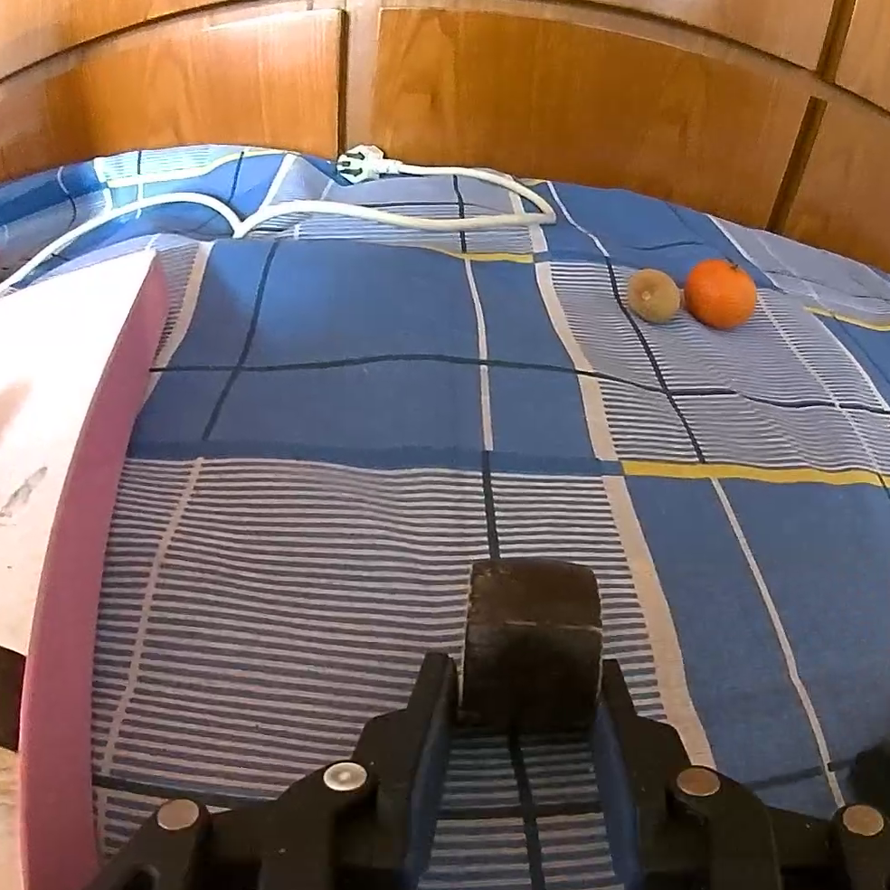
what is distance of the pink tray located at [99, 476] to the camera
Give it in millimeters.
Approx. 119mm.
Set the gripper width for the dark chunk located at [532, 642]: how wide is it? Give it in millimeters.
Approx. 26mm.
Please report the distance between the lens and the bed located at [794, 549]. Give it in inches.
Approx. 6.6in.
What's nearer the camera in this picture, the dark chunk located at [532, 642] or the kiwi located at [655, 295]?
The dark chunk.
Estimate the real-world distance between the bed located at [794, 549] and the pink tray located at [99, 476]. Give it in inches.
Approx. 8.3in.
